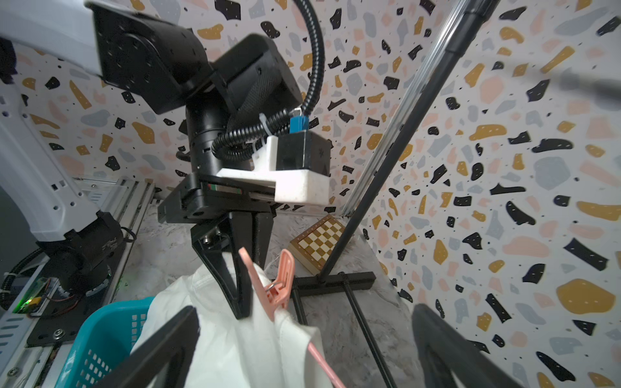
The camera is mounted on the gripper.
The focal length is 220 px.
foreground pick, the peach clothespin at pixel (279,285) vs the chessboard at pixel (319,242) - the peach clothespin
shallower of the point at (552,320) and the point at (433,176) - the point at (552,320)
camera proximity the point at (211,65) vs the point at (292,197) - the point at (292,197)
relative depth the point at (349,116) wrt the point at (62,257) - 40.4 cm
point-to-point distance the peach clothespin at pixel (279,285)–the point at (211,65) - 19.1 cm
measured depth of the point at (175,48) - 18.5 cm
